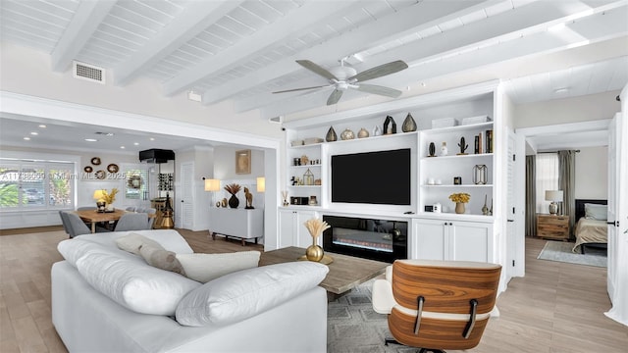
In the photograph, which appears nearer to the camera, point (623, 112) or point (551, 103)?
point (623, 112)

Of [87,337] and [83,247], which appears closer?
[87,337]

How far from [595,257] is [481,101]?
3.94 m

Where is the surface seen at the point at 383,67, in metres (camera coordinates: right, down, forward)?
(0.55, -0.87, 2.49)

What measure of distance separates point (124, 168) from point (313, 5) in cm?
1056

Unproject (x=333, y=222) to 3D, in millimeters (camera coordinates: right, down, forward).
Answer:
(329, 783, 5363)

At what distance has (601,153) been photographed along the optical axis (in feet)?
24.3

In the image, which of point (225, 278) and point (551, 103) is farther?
point (551, 103)

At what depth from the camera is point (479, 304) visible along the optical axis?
181cm

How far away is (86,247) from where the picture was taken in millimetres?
2129

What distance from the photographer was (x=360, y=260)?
3266 mm

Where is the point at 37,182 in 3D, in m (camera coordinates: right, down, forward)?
(-8.19, 0.19, 9.27)

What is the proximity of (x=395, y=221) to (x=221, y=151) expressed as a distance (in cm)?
531

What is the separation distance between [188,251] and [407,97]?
345cm

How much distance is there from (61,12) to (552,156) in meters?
9.78

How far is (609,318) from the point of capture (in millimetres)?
3041

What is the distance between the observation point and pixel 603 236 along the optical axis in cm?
562

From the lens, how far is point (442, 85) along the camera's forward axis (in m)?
4.09

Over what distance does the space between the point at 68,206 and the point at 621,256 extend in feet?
40.9

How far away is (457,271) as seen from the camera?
178 centimetres

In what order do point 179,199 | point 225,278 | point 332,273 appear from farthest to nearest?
point 179,199
point 332,273
point 225,278

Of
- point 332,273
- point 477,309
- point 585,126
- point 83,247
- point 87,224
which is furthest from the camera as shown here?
point 87,224

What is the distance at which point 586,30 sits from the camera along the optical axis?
8.47 feet
